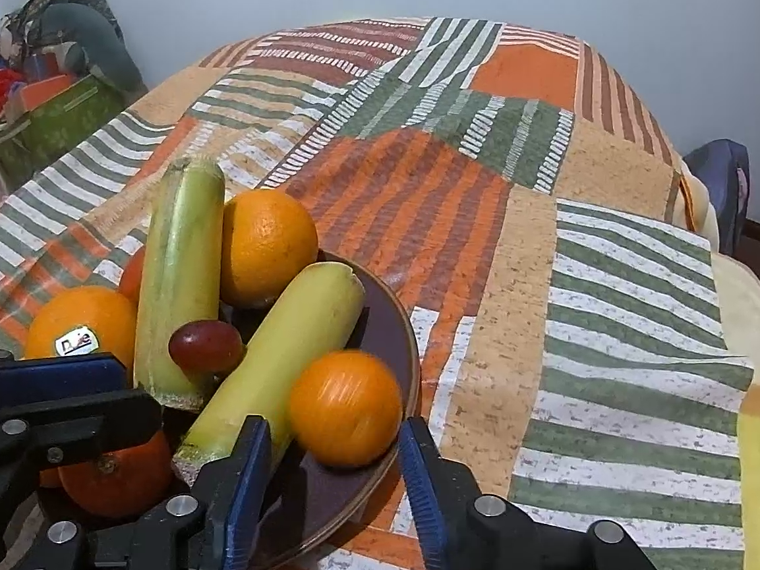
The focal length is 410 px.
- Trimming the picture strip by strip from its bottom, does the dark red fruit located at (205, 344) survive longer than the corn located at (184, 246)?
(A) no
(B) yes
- (A)
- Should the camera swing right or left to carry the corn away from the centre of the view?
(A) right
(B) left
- (A)
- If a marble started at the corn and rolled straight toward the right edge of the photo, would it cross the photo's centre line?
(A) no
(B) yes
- (B)
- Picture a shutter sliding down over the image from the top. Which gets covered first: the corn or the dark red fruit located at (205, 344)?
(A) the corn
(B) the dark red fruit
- (A)
